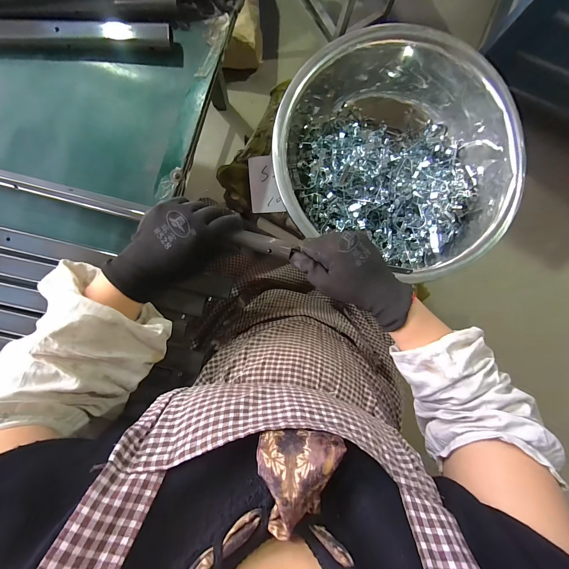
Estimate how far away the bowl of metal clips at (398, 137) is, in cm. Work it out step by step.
Opposite edges: (408, 24), (408, 284)
Real size: about 43.3 cm
Size in the image = 284 - 24 = 260 px
Focal length: about 270 px
Distance = focal length * real size / size in the image = 270 * 43.3 / 260 = 45.0 cm
